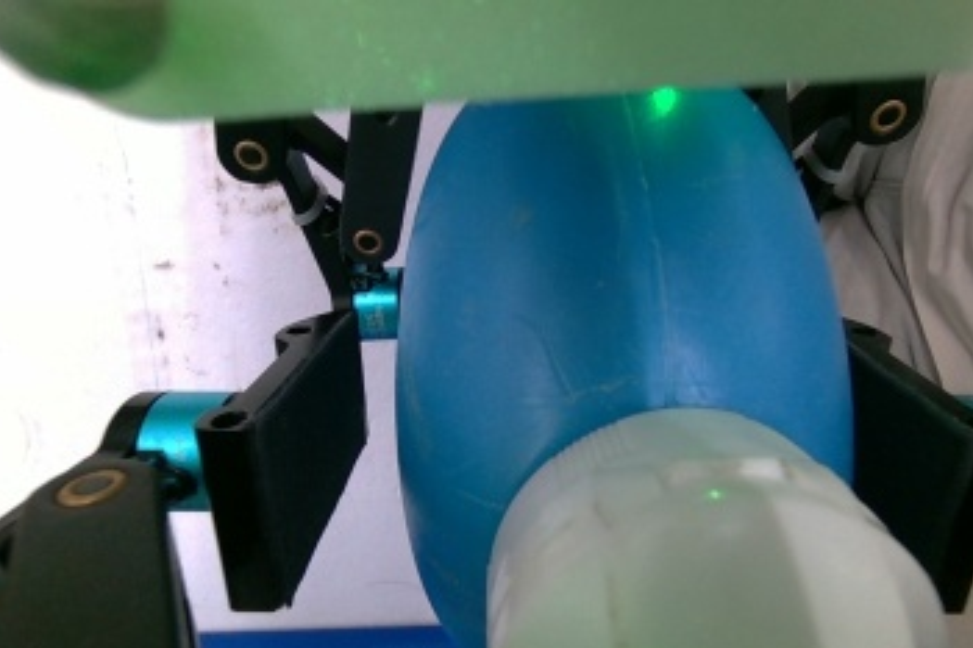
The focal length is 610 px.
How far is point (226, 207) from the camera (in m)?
0.269
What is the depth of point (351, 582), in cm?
30.2
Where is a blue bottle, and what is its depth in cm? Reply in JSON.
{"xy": [615, 290], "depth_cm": 6.9}
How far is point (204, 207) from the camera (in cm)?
26.8
